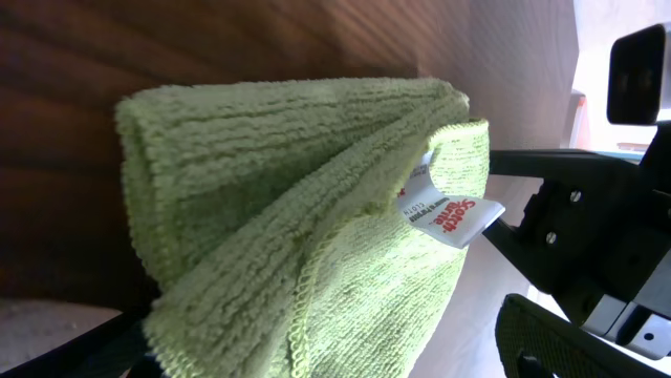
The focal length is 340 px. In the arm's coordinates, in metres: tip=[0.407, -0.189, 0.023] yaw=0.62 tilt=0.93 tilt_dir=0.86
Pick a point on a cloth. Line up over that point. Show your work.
Cloth: at (289, 298)
Where the gripper would land: (246, 268)
Error right in the image ≈ -0.015 m (measured parallel to the ground, though from here the point appears right of the landing spot)
Error up in the image ≈ 0.010 m (measured parallel to the ground, though from here the point appears below the landing spot)
Image right, in the arm's axes = (cos(yaw), sin(yaw)) = (cos(0.62), sin(0.62)) = (0.814, 0.581)
Image up, in the arm's axes = (-sin(yaw), cos(yaw)) = (-0.581, 0.814)
Move = error right · image right + error up · image up = -0.015 · (0.814, 0.581) + 0.010 · (-0.581, 0.814) = (-0.018, -0.001) m
Goal = tip + move = (0.407, -0.189) + (-0.018, -0.001) = (0.389, -0.190) m
Length of the move = √((-0.018)² + (-0.001)²) = 0.018 m
Already lined up (within 0.02 m)? 0.018 < 0.02, so yes
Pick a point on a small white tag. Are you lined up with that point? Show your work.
Small white tag: at (453, 218)
Where the gripper would land: (246, 268)
Error right in the image ≈ 0.059 m
Error up in the image ≈ 0.013 m
Image right, in the arm's axes = (cos(yaw), sin(yaw)) = (cos(0.62), sin(0.62)) = (0.814, 0.581)
Image up, in the arm's axes = (-sin(yaw), cos(yaw)) = (-0.581, 0.814)
Move = error right · image right + error up · image up = 0.059 · (0.814, 0.581) + 0.013 · (-0.581, 0.814) = (0.040, 0.045) m
Goal = tip + move = (0.407, -0.189) + (0.040, 0.045) = (0.447, -0.144) m
Length of the move = √(0.040² + 0.045²) = 0.060 m
Lined up (within 0.02 m)? 0.060 ≥ 0.02, so no
